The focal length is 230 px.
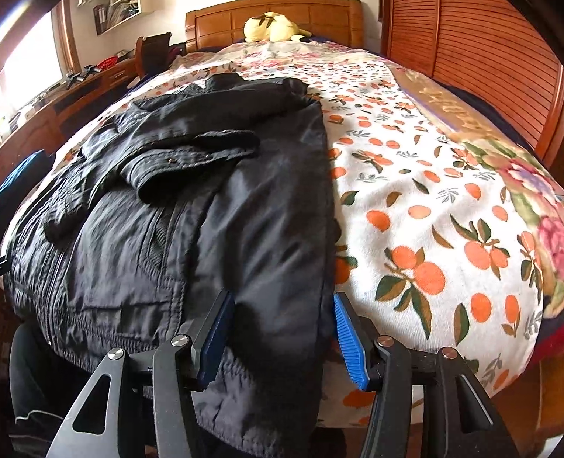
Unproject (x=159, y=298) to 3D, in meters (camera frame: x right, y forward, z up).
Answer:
(-0.086, 0.141, -0.048)

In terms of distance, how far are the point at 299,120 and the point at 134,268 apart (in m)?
0.256

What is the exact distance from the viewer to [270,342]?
0.370 feet

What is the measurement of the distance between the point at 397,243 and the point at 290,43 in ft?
4.990

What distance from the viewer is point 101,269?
157mm

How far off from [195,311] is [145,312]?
4.2cm

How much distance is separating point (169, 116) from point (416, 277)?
302 mm

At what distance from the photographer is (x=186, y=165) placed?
0.646ft

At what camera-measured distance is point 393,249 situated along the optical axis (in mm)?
156

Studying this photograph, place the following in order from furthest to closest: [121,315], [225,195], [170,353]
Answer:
[225,195], [121,315], [170,353]

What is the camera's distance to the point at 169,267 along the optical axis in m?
0.152

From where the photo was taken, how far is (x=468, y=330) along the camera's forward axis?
106mm

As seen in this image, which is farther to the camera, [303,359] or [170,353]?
[303,359]

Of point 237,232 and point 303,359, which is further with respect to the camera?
point 237,232

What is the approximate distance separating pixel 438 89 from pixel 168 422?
723mm

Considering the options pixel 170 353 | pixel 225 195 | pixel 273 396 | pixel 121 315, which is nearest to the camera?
pixel 170 353

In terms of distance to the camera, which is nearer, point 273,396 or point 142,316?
point 273,396

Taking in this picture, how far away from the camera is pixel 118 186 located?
0.220 m

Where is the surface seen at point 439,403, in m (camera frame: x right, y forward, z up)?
(0.051, 0.044, -0.055)

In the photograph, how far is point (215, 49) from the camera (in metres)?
1.316

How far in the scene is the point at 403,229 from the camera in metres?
0.167

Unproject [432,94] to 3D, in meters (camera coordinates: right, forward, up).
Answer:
(0.360, 0.396, 0.329)

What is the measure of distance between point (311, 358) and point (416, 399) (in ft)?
0.233
